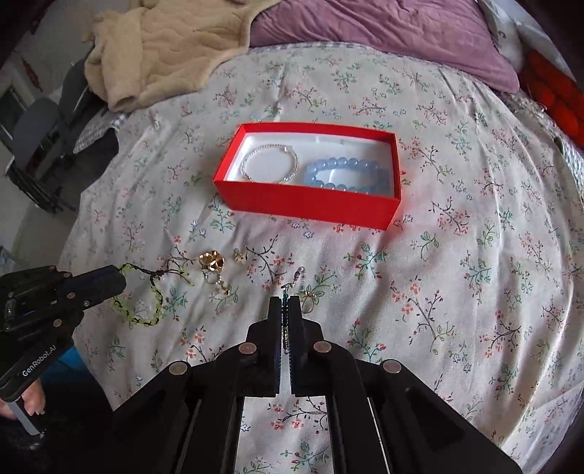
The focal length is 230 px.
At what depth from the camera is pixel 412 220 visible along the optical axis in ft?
0.698

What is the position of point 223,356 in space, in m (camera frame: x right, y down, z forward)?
(-0.023, 0.041, 0.074)

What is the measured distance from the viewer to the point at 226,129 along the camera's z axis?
321mm

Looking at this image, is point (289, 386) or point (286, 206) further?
point (286, 206)

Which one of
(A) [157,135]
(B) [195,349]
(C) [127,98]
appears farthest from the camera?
(C) [127,98]

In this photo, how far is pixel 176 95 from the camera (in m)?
0.410

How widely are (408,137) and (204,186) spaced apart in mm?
292

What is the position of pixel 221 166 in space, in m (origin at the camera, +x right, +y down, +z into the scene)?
(-0.067, -0.084, 0.220)

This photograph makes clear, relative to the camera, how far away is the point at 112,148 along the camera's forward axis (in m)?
0.525

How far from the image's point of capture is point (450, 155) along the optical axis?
232 mm

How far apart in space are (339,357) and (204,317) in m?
0.175

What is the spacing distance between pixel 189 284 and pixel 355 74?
420mm

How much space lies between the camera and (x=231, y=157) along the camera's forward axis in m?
0.233

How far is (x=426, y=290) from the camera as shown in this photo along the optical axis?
0.179 m

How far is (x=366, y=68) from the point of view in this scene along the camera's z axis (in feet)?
0.977

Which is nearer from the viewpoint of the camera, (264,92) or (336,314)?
(336,314)

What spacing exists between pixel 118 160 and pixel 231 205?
17.72 inches

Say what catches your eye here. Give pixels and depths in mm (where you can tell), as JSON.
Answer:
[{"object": "red box", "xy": [310, 209], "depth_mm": 222}, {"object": "gold flower ring", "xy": [211, 261]}, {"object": "floral sheet", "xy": [456, 291], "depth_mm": 172}, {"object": "white pearl bracelet", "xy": [270, 164]}, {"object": "thin teal bead bracelet", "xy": [285, 321]}, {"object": "small gold earring", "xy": [239, 256], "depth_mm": 234}]
